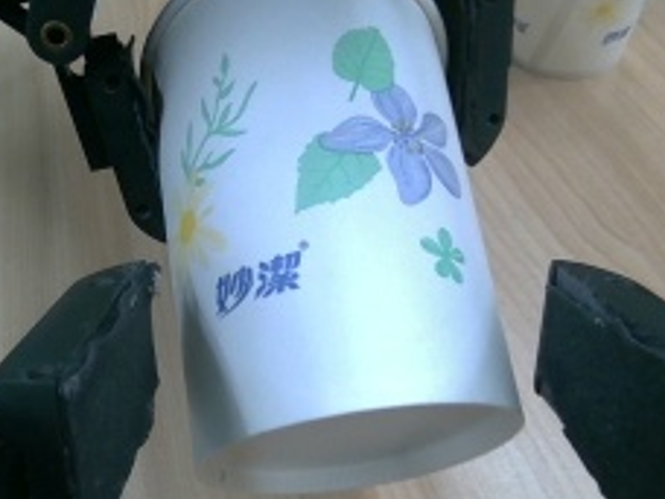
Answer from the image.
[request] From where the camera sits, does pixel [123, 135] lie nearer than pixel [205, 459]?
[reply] no
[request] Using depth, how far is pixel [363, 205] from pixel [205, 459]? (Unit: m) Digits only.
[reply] 0.037
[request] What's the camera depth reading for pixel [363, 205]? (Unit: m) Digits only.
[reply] 0.077
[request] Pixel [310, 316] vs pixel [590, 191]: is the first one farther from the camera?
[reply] no
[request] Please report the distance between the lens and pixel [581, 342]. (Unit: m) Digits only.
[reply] 0.087
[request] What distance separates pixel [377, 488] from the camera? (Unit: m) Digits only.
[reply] 0.183
